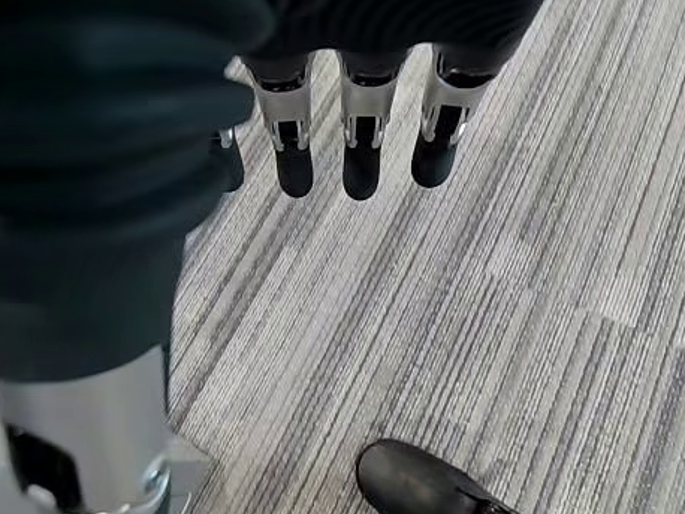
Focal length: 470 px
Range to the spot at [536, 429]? roughly 0.474 m
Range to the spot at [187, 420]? roughly 0.492 m
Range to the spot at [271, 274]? roughly 0.555 m
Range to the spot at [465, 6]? roughly 0.088 m
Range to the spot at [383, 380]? roughly 0.497 m
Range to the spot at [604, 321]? roughly 0.518 m
